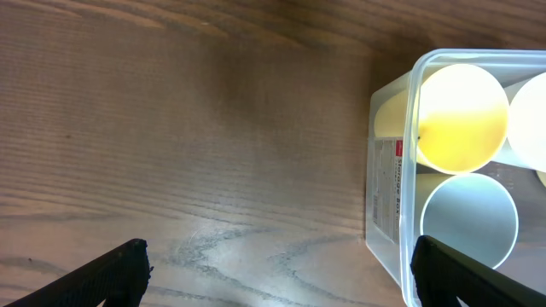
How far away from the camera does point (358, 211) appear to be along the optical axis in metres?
0.285

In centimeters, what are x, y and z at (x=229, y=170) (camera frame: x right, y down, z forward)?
(-4.5, 1.6, 27.1)

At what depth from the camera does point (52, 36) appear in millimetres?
250

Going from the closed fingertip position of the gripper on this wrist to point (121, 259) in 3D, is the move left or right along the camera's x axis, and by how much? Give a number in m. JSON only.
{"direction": "left", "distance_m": 0.044}

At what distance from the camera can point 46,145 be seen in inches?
10.00

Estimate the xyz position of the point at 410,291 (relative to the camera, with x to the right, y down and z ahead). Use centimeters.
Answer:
(9.1, 9.2, 18.5)

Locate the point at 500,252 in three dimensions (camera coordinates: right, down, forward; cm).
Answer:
(16.9, 7.4, 20.6)

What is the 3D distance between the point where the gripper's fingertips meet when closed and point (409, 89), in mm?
149

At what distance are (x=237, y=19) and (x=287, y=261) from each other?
243mm

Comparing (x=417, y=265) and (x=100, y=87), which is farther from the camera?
(x=100, y=87)

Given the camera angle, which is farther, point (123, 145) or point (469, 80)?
point (123, 145)

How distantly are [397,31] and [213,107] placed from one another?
0.653ft

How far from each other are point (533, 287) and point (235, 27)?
42.3 cm

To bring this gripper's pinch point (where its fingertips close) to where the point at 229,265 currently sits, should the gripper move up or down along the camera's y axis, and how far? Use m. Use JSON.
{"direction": "down", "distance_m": 0.077}

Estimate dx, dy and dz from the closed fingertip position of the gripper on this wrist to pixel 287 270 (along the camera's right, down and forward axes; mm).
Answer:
(14, 85, 186)

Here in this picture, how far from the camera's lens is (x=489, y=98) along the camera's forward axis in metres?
0.201

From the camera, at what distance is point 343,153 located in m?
0.280

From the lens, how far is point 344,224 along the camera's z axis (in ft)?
0.932

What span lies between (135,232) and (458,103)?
1.021 ft

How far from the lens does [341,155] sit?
28.0cm

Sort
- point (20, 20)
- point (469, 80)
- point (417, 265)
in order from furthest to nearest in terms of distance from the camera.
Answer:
point (20, 20), point (469, 80), point (417, 265)

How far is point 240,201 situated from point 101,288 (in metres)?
0.203

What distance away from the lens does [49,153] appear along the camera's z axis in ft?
0.836

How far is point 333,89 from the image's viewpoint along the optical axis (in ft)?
0.904

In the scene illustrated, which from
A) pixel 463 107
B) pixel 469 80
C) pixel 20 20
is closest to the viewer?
pixel 469 80

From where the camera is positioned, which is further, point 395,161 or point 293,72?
point 293,72

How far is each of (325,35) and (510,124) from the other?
17.1 centimetres
